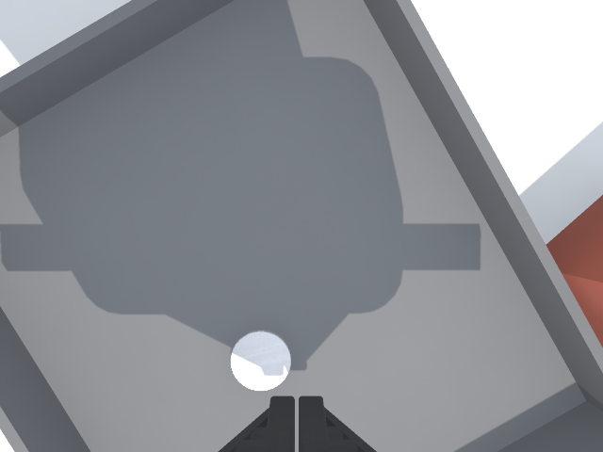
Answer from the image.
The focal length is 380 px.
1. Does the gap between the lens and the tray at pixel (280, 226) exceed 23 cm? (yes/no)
no
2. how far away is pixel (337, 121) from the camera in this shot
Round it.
12 cm
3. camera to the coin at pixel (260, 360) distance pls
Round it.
12 cm
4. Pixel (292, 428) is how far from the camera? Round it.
8 cm
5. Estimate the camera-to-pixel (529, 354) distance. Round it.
12 cm
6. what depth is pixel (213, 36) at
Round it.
11 cm
